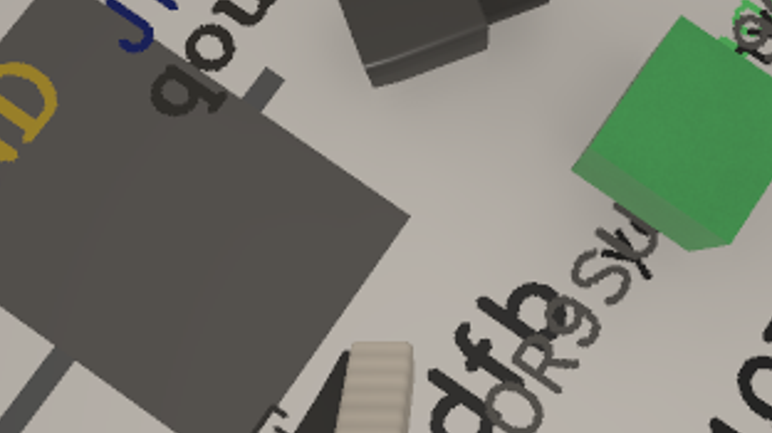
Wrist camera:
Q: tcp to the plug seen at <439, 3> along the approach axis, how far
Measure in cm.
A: 8.7 cm.
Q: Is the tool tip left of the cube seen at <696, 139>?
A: Yes.
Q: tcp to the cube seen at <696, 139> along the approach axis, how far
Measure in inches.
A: 2.3 in.
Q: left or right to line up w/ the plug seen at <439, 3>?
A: Left.
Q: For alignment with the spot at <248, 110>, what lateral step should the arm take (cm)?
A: 8.0 cm to the left.
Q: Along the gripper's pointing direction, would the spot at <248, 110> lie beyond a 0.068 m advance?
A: Yes.
